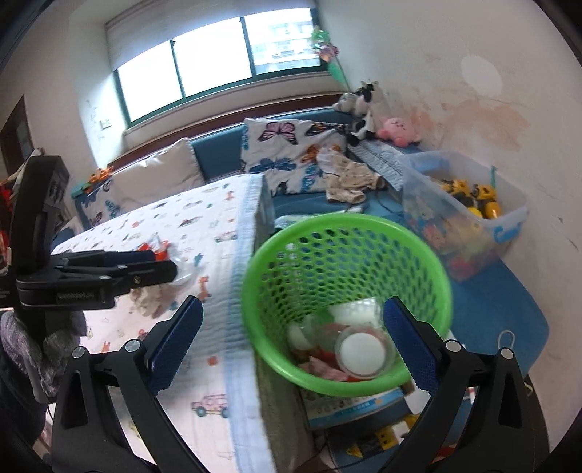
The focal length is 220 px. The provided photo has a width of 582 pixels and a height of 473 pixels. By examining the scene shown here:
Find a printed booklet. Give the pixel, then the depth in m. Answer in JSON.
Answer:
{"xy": [358, 409], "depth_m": 0.311}

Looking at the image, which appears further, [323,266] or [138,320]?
[323,266]

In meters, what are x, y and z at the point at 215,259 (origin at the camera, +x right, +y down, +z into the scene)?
(-0.129, 0.041, 0.355)

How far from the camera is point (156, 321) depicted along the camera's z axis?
0.27 m

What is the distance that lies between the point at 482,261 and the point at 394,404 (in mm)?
470

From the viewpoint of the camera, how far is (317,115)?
1.23 meters

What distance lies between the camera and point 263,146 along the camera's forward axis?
115.4 centimetres

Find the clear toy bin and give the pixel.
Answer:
(509, 226)

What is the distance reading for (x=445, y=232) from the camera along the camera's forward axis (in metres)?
0.55

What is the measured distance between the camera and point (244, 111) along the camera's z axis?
1.41 meters

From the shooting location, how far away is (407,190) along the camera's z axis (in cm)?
71.9

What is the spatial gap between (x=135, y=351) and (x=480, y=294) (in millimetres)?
749

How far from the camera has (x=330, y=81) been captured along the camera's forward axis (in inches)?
65.44

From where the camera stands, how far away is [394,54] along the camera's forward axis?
782 mm

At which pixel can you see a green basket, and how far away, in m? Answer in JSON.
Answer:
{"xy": [346, 255], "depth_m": 0.396}

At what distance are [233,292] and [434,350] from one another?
265 mm

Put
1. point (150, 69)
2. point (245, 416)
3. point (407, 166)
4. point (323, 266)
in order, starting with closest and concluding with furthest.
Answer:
point (245, 416)
point (323, 266)
point (407, 166)
point (150, 69)

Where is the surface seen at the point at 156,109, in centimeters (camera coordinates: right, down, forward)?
(-134.1, -123.6, 165.6)

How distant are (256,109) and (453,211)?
141.5cm

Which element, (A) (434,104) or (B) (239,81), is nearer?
(A) (434,104)
